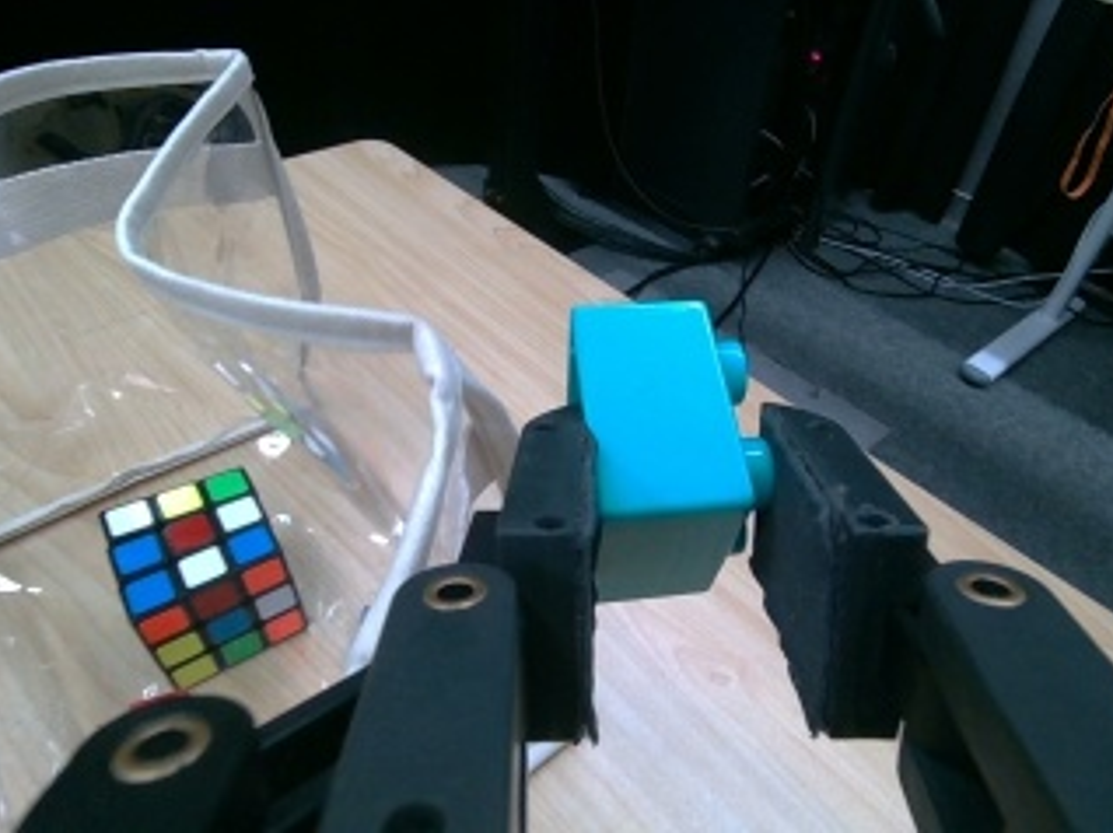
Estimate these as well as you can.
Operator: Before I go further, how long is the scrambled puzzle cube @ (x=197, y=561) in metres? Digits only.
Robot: 0.074
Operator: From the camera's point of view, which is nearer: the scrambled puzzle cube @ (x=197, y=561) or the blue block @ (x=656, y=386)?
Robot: blue block
